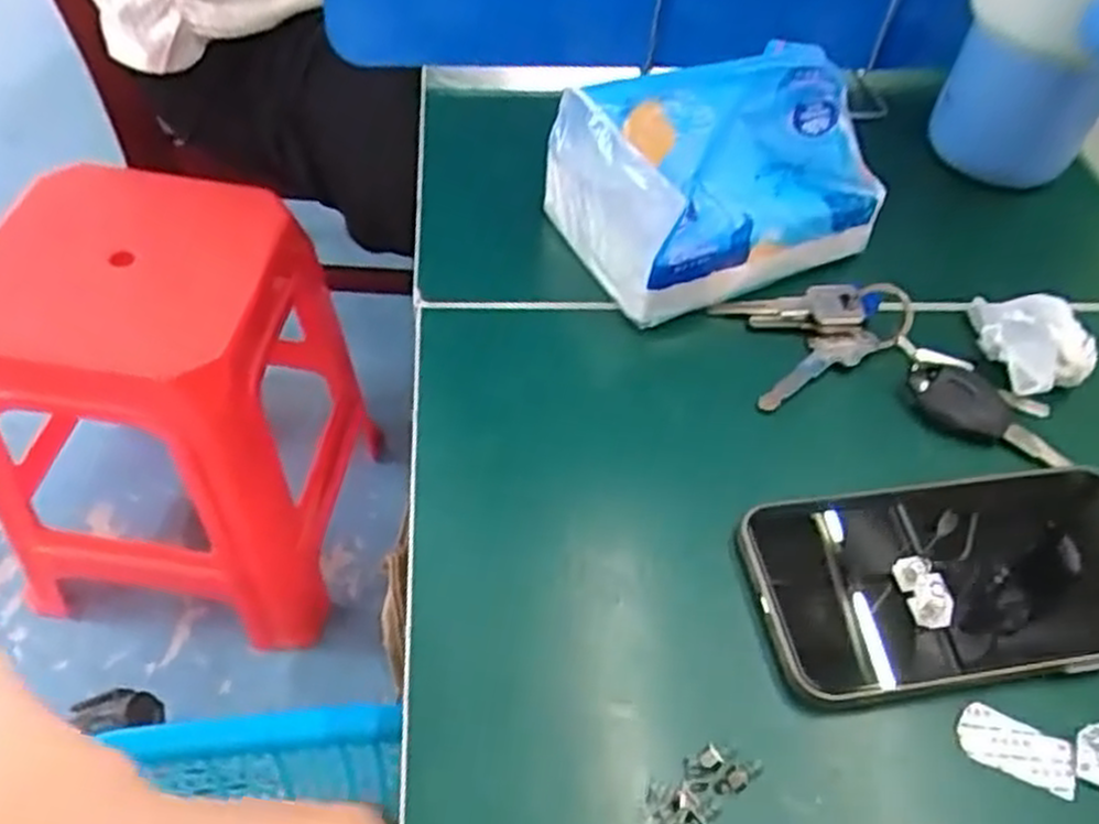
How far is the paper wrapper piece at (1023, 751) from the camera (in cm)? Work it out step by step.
Edges: (957, 723), (1075, 776)
Real size ≈ 4.4 cm
Apparent size = √((1075 - 957)² + (776 - 723)²) = 129 px
Focal length ≈ 860 px
Depth = focal length × real size / apparent size = 860 × 4.4 / 129 = 29.3 cm
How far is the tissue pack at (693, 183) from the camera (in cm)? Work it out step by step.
Edges: (552, 225), (851, 118)
Real size ≈ 14.9 cm
Apparent size = √((851 - 552)² + (225 - 118)²) = 318 px
Depth = focal length × real size / apparent size = 860 × 14.9 / 318 = 40.3 cm
